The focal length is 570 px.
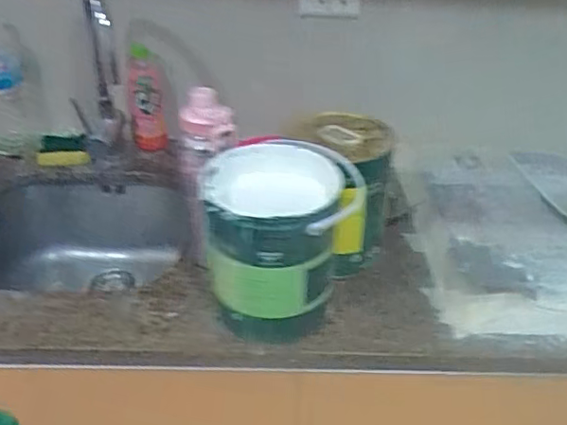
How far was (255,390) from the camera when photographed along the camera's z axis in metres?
1.18

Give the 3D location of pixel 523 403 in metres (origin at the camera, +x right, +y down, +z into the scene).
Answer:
(0.440, 0.350, 1.019)

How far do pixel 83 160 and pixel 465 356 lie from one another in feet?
2.36

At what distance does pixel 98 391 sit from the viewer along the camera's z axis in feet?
4.00

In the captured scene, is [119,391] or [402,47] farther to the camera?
[119,391]

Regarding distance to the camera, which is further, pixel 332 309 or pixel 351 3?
pixel 351 3

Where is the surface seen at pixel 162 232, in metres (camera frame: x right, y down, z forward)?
(-0.230, 0.038, 1.102)

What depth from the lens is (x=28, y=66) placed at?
3.399ft

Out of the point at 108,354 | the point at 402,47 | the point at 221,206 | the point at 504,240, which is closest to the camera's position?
the point at 221,206

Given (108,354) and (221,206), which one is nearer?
(221,206)

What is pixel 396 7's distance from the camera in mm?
956

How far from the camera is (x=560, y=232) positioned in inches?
35.43

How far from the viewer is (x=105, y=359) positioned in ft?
2.44

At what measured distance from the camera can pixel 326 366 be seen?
2.461ft

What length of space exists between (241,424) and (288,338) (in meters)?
0.55

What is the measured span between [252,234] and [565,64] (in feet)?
2.62

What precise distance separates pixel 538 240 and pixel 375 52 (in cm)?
45.0

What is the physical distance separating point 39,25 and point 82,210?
32.5 cm

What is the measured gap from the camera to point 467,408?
3.499 feet

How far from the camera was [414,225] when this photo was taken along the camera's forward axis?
3.071 ft

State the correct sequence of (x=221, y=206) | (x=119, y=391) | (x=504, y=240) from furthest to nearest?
(x=119, y=391), (x=504, y=240), (x=221, y=206)

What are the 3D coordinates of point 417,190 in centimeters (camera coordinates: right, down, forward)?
(23.7, -3.8, 99.5)

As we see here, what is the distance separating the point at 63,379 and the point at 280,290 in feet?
2.44
